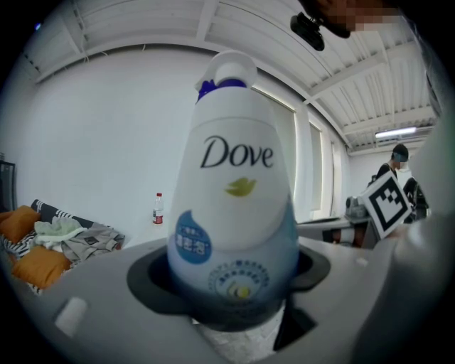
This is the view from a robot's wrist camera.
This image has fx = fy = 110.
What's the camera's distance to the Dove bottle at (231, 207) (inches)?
2.2 inches
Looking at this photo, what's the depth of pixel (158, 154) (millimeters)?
753 millimeters
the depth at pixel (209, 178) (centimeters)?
6.0 centimeters
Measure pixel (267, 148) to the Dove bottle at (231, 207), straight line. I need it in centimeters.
4.5 centimeters
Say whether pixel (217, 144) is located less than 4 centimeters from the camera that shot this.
No
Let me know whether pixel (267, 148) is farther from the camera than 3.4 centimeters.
Yes
